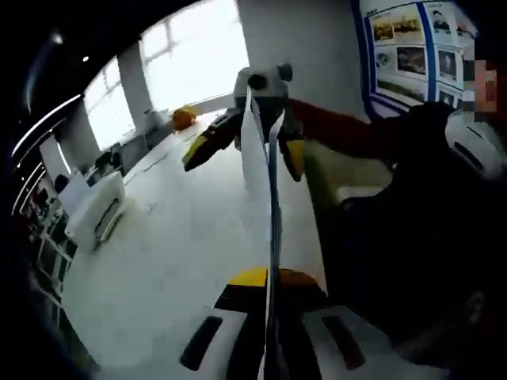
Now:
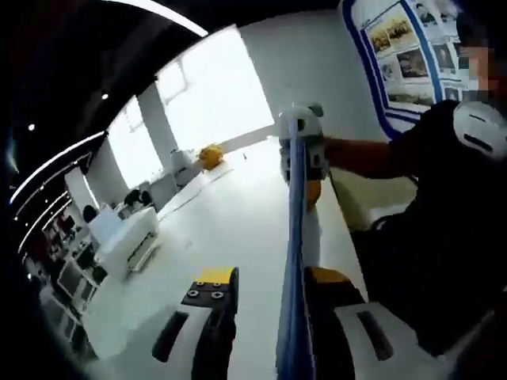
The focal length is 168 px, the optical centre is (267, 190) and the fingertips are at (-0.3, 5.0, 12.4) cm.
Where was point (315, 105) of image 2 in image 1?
[286, 66]
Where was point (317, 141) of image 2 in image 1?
[281, 104]
